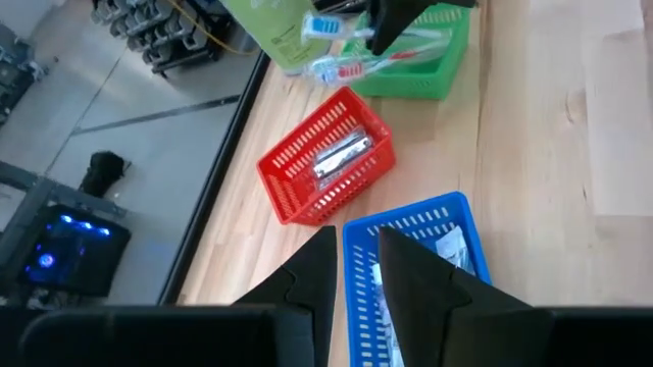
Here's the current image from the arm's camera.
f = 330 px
> In this picture, how far from the camera is the spot at pixel column 62, row 118? In inches, please. Tell me briefly.
154.8 inches or so.
> So which is further, the spot at pixel column 219, row 165 or the spot at pixel column 143, row 267? Tell me briefly.
The spot at pixel column 143, row 267, I'd say.
> Depth of the spot at pixel column 531, row 144 minus depth of the spot at pixel column 618, row 193? In inches, please. Tell me briefly.
Looks like 2.1 inches.
> How far off is the spot at pixel column 187, row 165 from whoever took this picture? In inches, please. Tell me briefly.
Maybe 91.2 inches.
